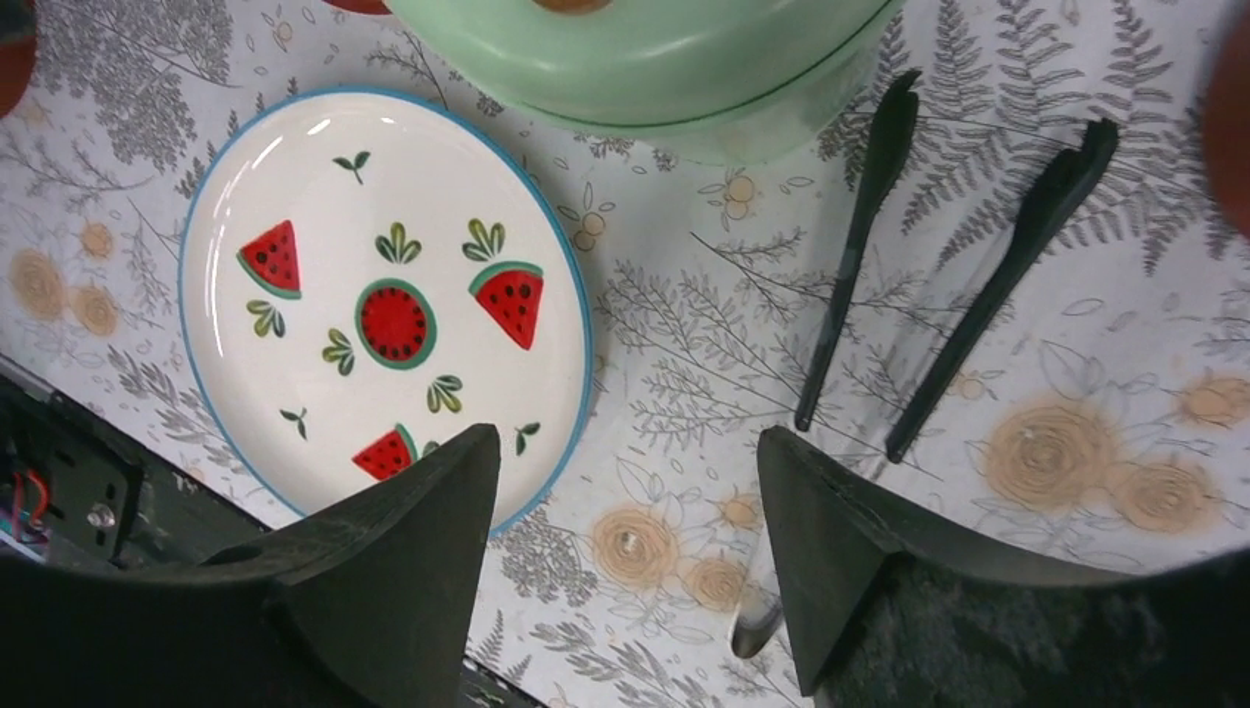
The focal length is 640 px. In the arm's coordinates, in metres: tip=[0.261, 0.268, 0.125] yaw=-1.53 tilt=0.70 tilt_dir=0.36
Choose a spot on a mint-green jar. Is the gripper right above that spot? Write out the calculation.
Mint-green jar: at (718, 80)
Where the gripper would land: (706, 346)
Offset right in the picture: about 0.025 m
Offset up in the picture: about 0.071 m
Picture right, in the arm's axes = (cos(yaw), sin(yaw)) = (cos(-1.53), sin(-1.53)) = (0.041, -0.999)
Picture up, in the arm's axes = (-sin(yaw), cos(yaw)) = (0.999, 0.041)
Move = offset right * picture right + offset up * picture up = 0.025 * (0.041, -0.999) + 0.071 * (0.999, 0.041) = (0.072, -0.022) m
Target = tip + move = (0.261, 0.268) + (0.072, -0.022) = (0.333, 0.246) m
Length of the move = sqrt(0.072^2 + (-0.022)^2) = 0.075 m
Lined up (within 0.02 m)? 0.075 >= 0.02, so no
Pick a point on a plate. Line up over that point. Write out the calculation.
Plate: at (388, 320)
Where the gripper would land: (706, 346)
Offset right in the picture: about -0.143 m
Offset up in the picture: about 0.008 m
Picture right, in the arm's axes = (cos(yaw), sin(yaw)) = (cos(-1.53), sin(-1.53)) = (0.041, -0.999)
Picture up, in the arm's axes = (-sin(yaw), cos(yaw)) = (0.999, 0.041)
Move = offset right * picture right + offset up * picture up = -0.143 * (0.041, -0.999) + 0.008 * (0.999, 0.041) = (0.002, 0.143) m
Target = tip + move = (0.261, 0.268) + (0.002, 0.143) = (0.263, 0.411) m
Length of the move = sqrt(0.002^2 + 0.143^2) = 0.143 m
Lined up to begin with (within 0.02 m)? 0.143 >= 0.02, so no
